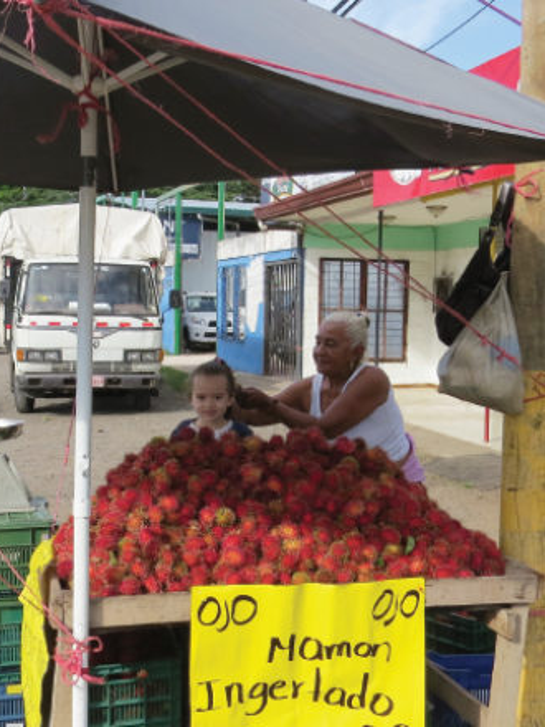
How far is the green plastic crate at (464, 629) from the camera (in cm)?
341.0
